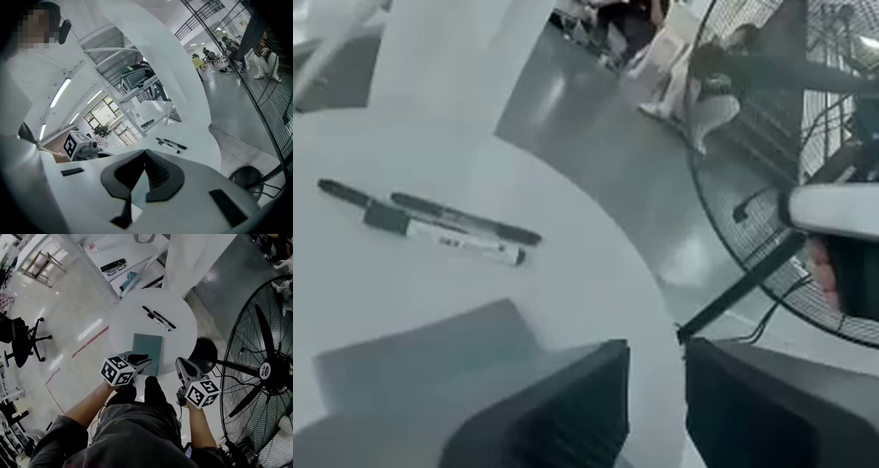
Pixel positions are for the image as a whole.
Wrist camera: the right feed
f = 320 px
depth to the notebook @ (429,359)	23 cm
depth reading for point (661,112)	204 cm
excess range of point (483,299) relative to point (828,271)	12 cm
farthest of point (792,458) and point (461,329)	Point (461,329)
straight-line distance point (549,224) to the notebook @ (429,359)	20 cm
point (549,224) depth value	38 cm
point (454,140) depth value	39 cm
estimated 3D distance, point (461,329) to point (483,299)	3 cm
